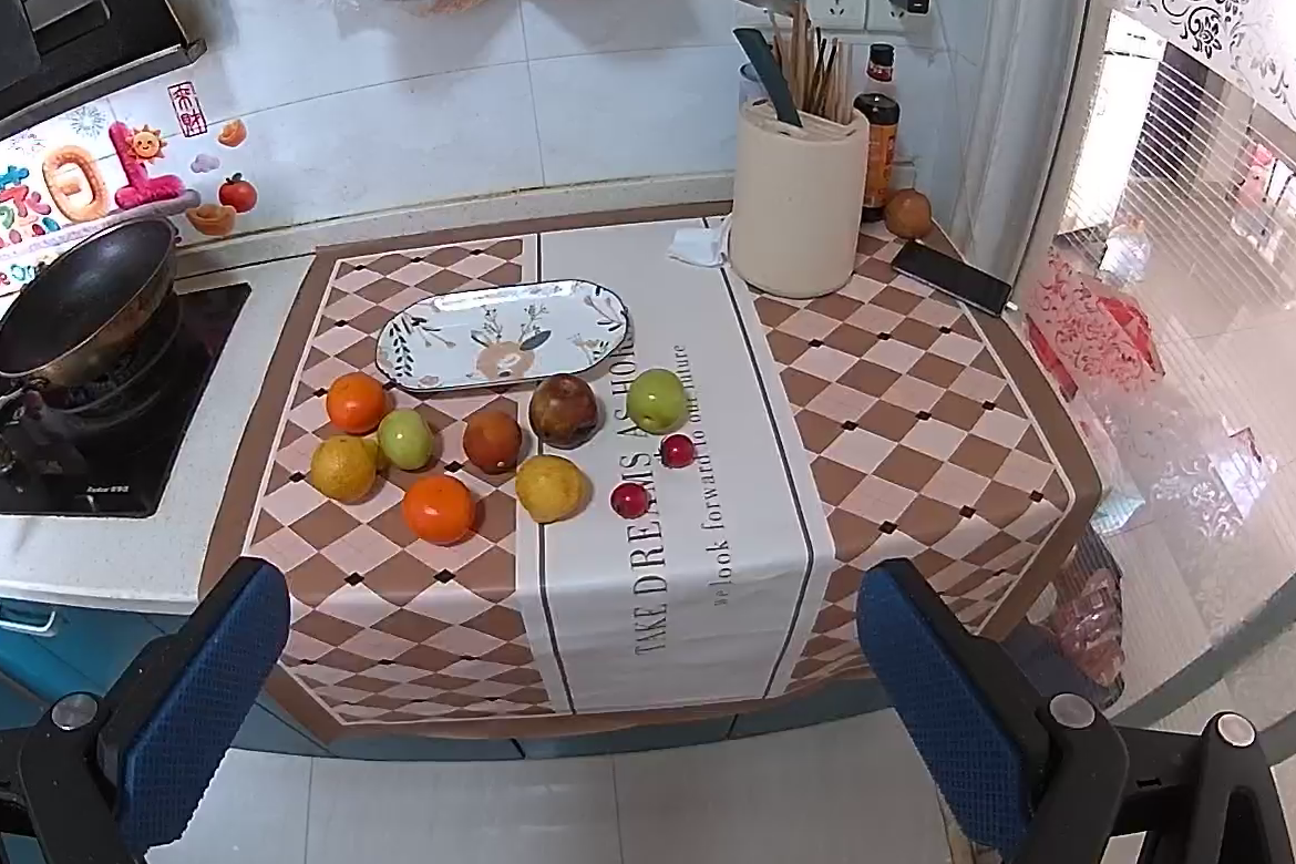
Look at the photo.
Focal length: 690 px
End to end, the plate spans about 11 inches.
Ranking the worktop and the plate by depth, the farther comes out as the plate.
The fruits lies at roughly 24 inches from the camera.
